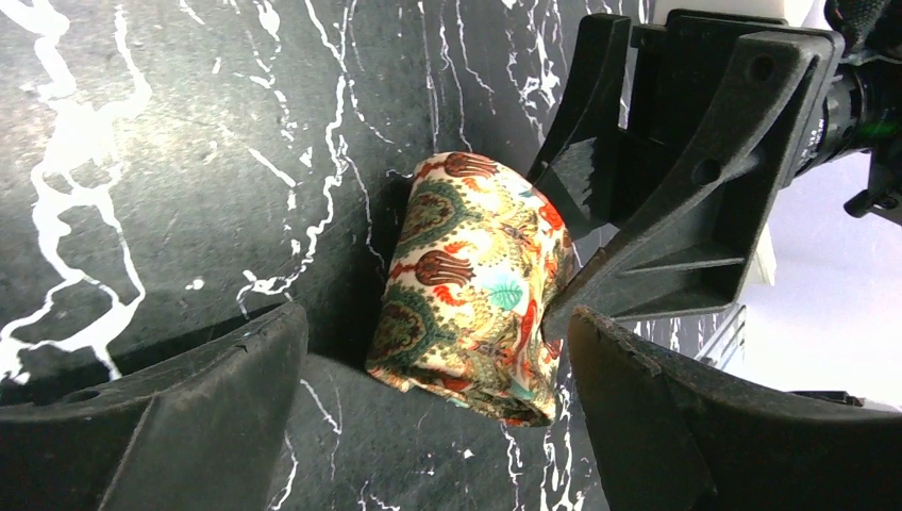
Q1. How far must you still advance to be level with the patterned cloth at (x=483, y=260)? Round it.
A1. 1 centimeter

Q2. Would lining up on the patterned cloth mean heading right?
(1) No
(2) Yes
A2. 2

